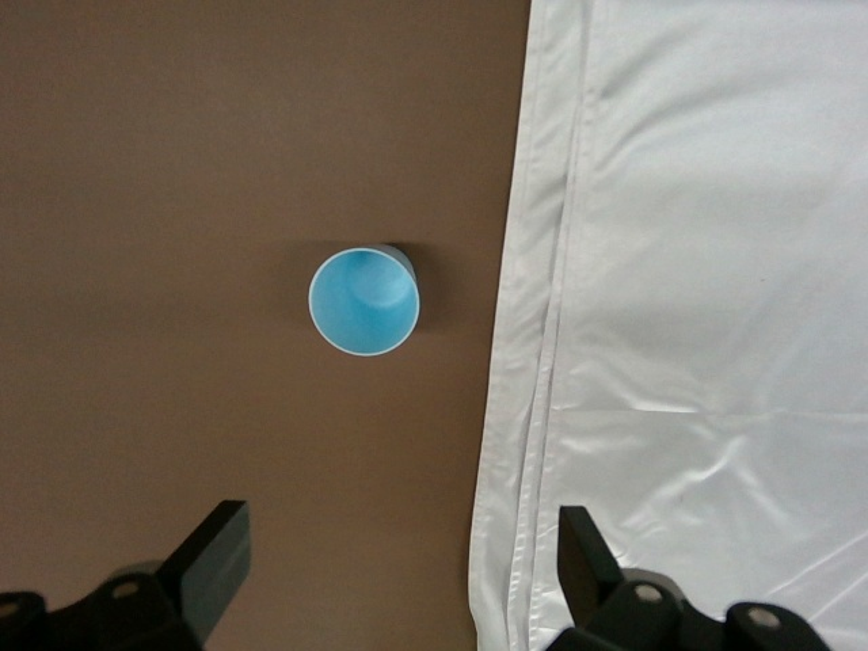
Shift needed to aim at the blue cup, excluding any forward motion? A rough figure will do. Just 0.05 meters left and 0.06 meters up.
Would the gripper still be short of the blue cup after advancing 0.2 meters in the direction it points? Yes.
